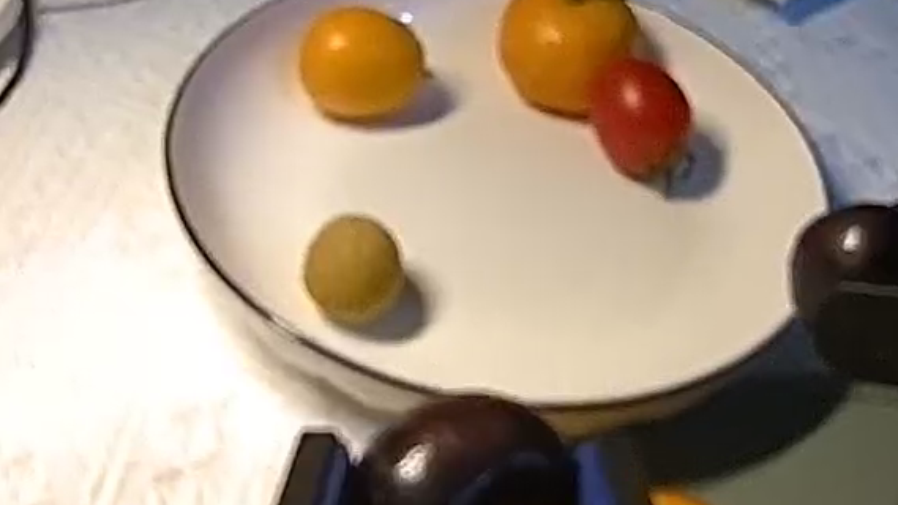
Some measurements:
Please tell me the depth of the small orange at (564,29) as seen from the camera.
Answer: It's 28.0 centimeters away.
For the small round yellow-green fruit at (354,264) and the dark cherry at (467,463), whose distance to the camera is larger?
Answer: My answer is the small round yellow-green fruit.
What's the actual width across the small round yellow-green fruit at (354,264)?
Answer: About 2.4 centimeters.
